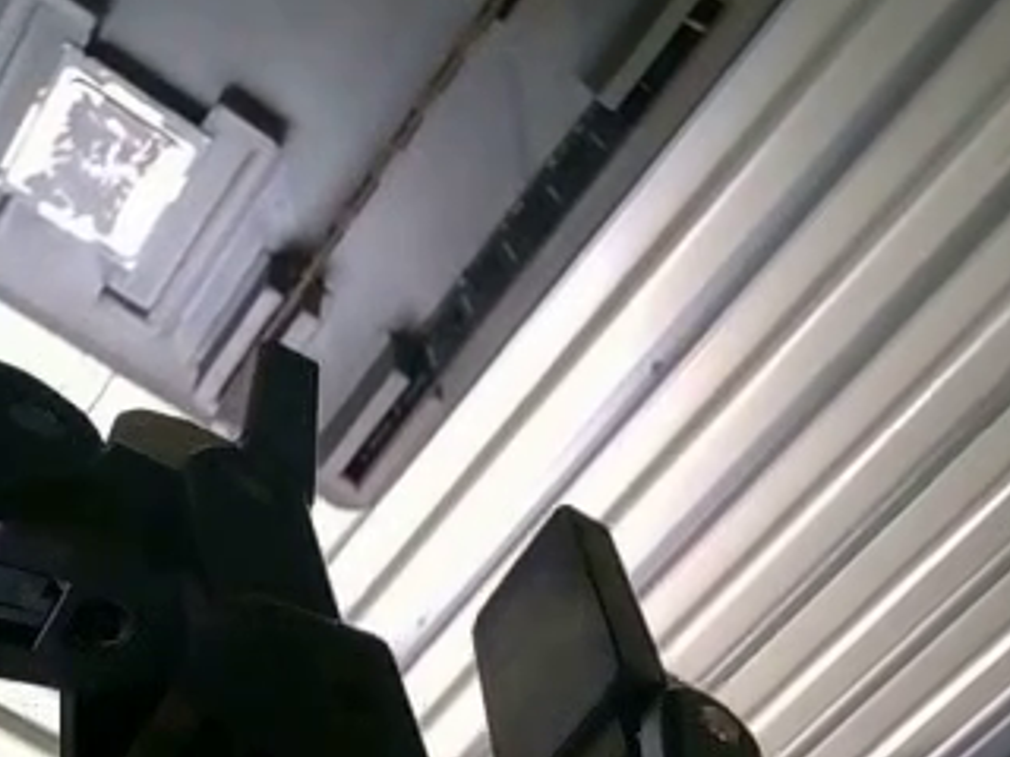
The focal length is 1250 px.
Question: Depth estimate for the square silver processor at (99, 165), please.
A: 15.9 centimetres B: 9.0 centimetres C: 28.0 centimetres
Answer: C

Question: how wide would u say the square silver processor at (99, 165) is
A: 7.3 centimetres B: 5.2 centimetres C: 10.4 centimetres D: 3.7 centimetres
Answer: D

